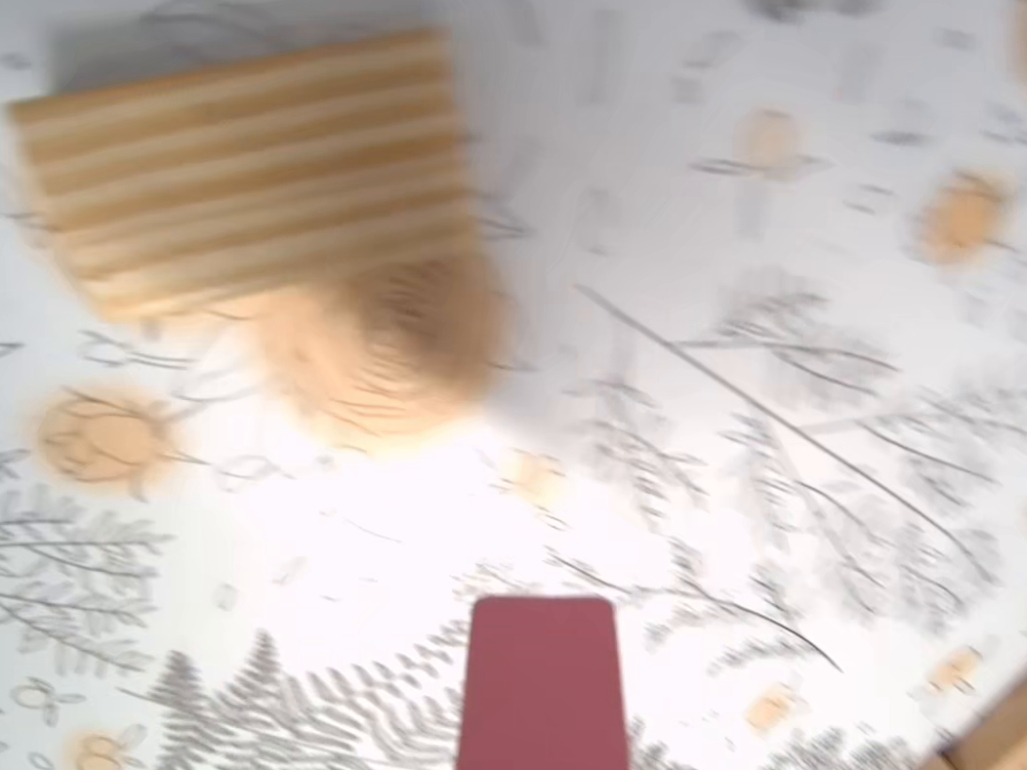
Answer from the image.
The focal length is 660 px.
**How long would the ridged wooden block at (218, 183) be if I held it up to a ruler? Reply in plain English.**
It measures roughly 6.1 centimeters.

